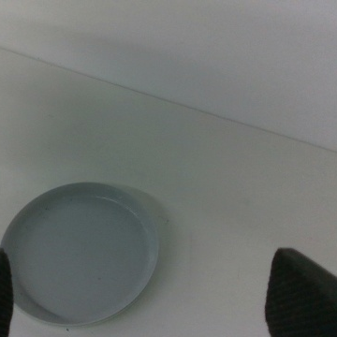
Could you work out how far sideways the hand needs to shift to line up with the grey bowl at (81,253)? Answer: Probably 5.1 cm to the left.
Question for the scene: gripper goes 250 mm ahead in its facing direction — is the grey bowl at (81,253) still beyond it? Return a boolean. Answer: True
